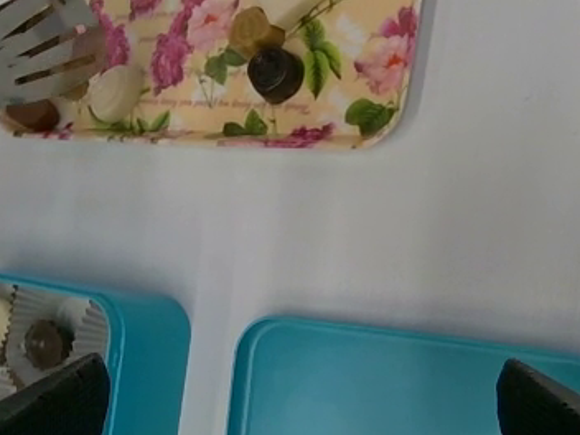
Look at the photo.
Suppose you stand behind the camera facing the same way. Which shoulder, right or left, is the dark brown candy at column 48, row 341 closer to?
left

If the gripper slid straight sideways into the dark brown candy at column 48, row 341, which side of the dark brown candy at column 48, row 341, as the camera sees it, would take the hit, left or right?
right

